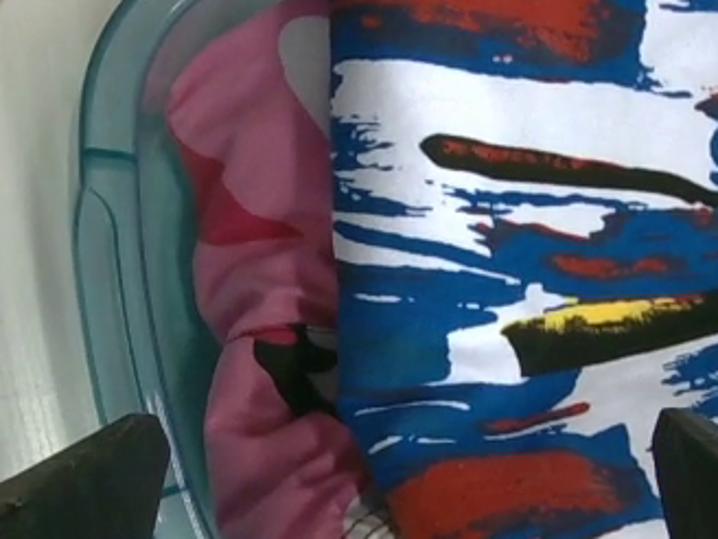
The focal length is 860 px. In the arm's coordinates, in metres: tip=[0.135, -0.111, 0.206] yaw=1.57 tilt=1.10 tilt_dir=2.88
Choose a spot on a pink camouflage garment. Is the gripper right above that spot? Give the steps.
Pink camouflage garment: pixel (246, 364)
Going straight down, the gripper lands at: (203, 445)
Gap right in the picture ≈ 0.013 m
Gap up in the picture ≈ 0.027 m
Picture right, in the arm's axes = (cos(yaw), sin(yaw)) = (cos(1.57), sin(1.57)) = (0.001, 1.000)
Picture up, in the arm's axes = (-sin(yaw), cos(yaw)) = (-1.000, 0.001)
Move = gap right * picture right + gap up * picture up = 0.013 * (0.001, 1.000) + 0.027 * (-1.000, 0.001) = (-0.027, 0.013) m
Goal = tip + move = (0.135, -0.111) + (-0.027, 0.013) = (0.108, -0.098) m
Length of the move = sqrt((-0.027)^2 + 0.013^2) = 0.030 m
Lined up (within 0.02 m)? 0.030 >= 0.02, so no
